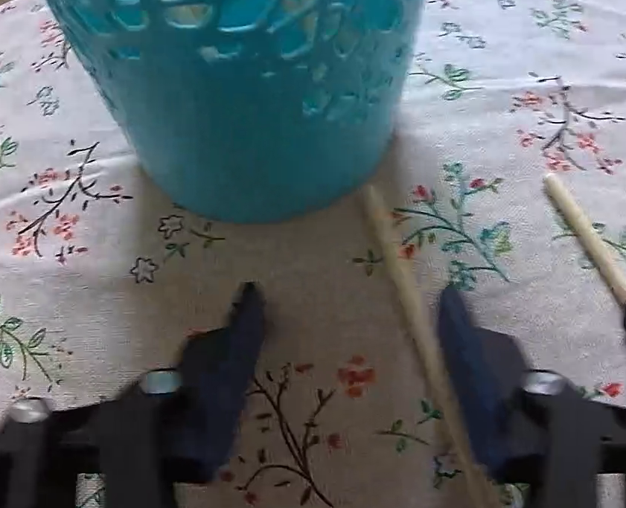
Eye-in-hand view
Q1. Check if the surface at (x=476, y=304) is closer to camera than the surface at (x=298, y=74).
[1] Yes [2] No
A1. 2

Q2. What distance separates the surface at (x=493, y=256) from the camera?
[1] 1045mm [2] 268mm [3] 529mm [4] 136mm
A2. 4

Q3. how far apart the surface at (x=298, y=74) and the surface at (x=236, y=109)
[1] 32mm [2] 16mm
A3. 2

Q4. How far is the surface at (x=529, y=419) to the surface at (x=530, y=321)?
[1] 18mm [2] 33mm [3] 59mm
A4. 3

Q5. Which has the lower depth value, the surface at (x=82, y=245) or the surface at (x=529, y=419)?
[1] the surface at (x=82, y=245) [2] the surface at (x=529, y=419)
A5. 2

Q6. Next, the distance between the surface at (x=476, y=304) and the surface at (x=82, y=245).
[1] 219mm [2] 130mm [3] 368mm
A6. 2

